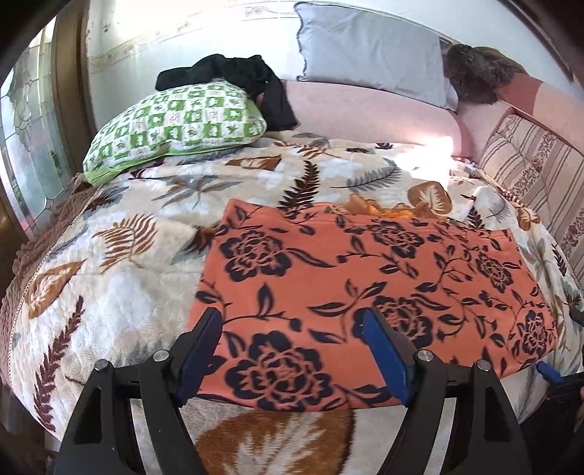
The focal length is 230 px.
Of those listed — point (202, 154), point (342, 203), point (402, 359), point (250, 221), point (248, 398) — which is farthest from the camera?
point (202, 154)

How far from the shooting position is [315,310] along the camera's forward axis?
0.604 ft

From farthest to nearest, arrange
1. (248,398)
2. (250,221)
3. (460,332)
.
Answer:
(250,221), (460,332), (248,398)

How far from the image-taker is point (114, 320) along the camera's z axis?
17.5 centimetres

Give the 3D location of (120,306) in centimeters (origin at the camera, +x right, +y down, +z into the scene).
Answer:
(-18.6, 6.0, 18.7)

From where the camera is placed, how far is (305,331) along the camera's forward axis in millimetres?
171

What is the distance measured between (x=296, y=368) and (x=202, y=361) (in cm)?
9.1

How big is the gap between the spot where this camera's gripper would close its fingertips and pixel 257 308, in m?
0.061

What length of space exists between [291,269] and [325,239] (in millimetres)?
61

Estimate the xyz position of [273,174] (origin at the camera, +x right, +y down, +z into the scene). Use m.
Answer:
(-0.034, -0.147, 0.411)

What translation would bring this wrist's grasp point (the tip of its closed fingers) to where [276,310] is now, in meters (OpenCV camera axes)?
(-0.012, 0.015, 0.052)

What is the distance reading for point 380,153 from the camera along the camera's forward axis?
0.545 metres

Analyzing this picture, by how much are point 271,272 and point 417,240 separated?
0.189 metres

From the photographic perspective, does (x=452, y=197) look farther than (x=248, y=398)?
Yes

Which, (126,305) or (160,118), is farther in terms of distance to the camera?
(160,118)

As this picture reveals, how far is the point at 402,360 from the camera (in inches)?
2.70

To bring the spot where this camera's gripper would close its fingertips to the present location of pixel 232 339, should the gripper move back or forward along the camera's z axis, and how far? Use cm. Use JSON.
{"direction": "forward", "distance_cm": 3.2}

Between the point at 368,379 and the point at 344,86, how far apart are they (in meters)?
0.765

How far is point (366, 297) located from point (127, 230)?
365mm

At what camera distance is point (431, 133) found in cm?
55.8

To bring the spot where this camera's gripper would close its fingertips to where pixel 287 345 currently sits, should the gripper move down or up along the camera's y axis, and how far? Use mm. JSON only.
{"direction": "down", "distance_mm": 38}

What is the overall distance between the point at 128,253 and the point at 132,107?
458 mm

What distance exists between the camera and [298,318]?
17.8cm

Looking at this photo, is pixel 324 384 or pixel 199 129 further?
pixel 199 129

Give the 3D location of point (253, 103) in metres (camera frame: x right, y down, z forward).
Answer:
(-0.116, -0.450, 0.568)

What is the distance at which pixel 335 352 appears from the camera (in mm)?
159

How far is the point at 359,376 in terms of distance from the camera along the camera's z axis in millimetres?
144
